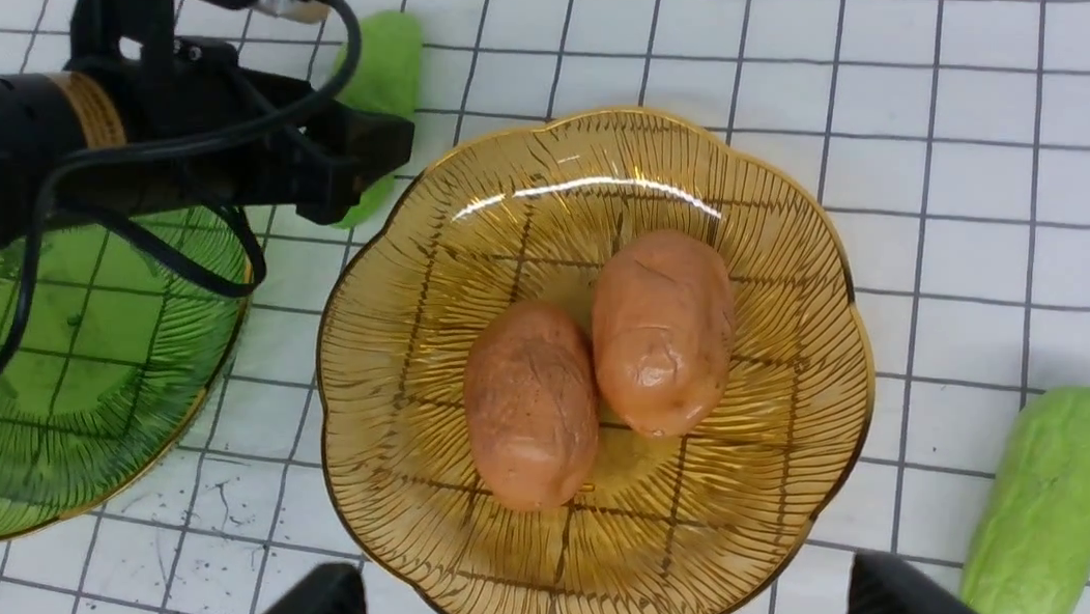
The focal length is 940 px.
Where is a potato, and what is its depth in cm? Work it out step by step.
Location: (531, 390)
Edge pixels: (516, 303), (546, 509)
Span in pixels = sqrt((546 - 516)**2 + (509 - 303)**2) = 208 px
Real span ~ 9.1 cm
Depth = focal length * real span / span in pixels = 940 * 9.1 / 208 = 41.1 cm
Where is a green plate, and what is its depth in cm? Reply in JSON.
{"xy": [24, 461], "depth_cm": 49.6}
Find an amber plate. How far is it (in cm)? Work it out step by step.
Location: (636, 564)
Edge pixels: (323, 444), (860, 319)
Span in pixels = sqrt((860 - 323)**2 + (444 - 319)**2) = 551 px
Real span ~ 24.9 cm
Depth = focal length * real span / span in pixels = 940 * 24.9 / 551 = 42.5 cm
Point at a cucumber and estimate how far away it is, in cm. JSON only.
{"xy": [1060, 476], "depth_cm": 36.8}
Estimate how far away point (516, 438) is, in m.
0.387
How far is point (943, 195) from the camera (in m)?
0.456
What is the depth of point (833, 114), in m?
0.478
